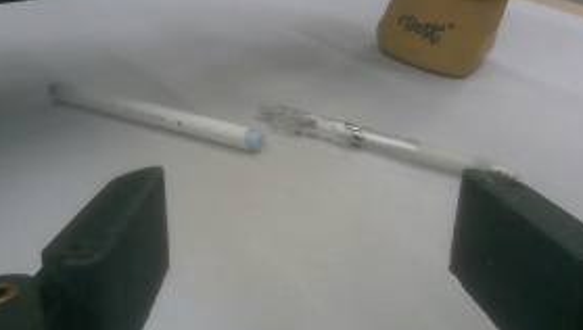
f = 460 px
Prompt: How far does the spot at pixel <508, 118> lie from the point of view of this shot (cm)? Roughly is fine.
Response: The spot at pixel <508, 118> sits about 30 cm away.

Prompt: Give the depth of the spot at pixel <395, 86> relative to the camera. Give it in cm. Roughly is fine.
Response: That's 32 cm.

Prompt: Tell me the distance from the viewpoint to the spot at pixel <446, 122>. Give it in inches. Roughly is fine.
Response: Roughly 11 in from the viewpoint.

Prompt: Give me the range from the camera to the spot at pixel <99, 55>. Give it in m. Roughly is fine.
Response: Somewhere near 0.34 m.

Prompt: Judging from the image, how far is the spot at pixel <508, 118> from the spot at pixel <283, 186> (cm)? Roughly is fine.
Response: Around 16 cm.

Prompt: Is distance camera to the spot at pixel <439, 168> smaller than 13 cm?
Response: no

